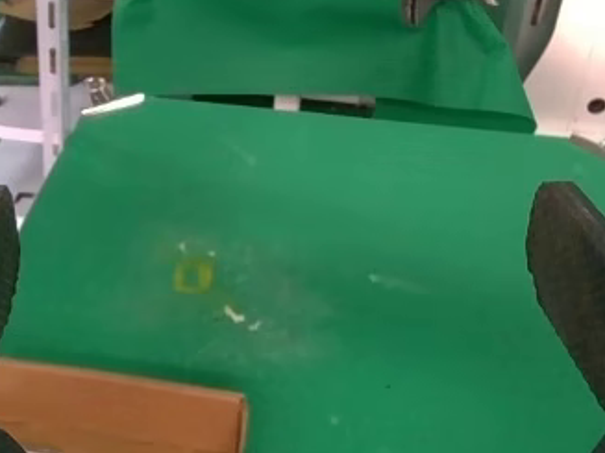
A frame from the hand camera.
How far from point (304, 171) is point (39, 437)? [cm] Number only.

39.7

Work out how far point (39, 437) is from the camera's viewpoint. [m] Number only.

0.543

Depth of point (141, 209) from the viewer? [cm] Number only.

75.7

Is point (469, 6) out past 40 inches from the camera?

Yep.

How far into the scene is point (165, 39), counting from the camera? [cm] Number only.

140.5

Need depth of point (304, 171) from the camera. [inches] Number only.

32.9

